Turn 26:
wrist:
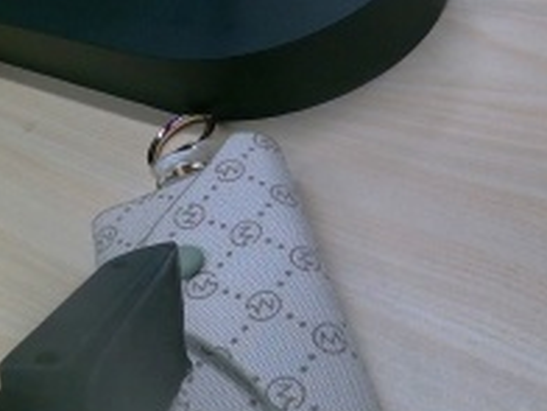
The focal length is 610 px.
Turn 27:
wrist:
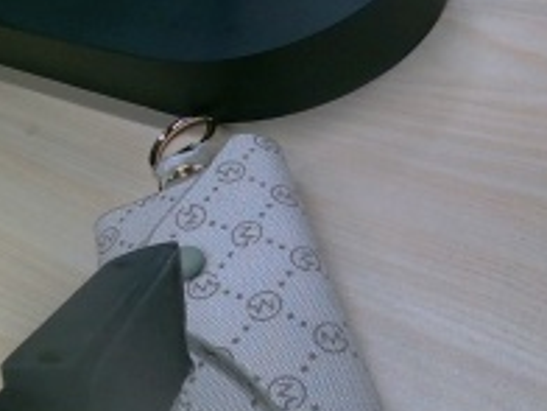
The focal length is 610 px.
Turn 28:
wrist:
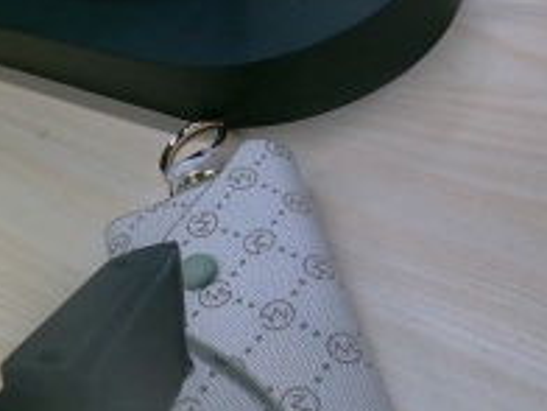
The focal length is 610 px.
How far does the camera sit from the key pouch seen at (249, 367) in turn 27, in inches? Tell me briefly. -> Somewhere near 5.4 inches.
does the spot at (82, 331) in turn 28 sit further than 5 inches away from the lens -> Nope
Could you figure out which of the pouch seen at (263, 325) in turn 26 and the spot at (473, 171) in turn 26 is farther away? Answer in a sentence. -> My answer is the spot at (473, 171) in turn 26.
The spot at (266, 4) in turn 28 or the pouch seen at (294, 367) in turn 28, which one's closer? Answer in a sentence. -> I'd say the pouch seen at (294, 367) in turn 28.
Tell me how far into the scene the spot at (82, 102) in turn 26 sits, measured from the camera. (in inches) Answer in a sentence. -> It's roughly 10.6 inches from the lens.
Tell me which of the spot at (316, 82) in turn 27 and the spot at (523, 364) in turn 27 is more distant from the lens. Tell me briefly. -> Farther: the spot at (316, 82) in turn 27
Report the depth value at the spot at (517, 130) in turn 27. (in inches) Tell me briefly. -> Close to 7.5 inches.
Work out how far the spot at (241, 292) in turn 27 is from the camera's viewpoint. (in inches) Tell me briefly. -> Roughly 6.0 inches.
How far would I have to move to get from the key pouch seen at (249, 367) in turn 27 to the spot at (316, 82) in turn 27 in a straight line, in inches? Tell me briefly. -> About 4.5 inches apart.
